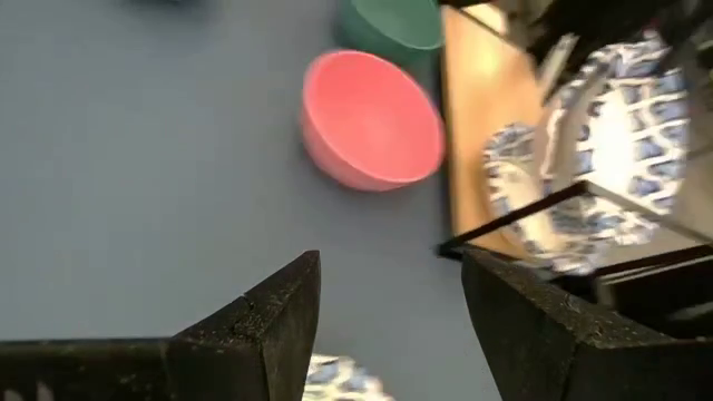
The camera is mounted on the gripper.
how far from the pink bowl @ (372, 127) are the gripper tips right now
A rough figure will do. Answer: 334 mm.
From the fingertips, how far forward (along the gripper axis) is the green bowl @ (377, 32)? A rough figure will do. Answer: 364 mm.
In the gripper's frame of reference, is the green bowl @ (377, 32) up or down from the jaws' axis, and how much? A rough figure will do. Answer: Up: 99 mm.
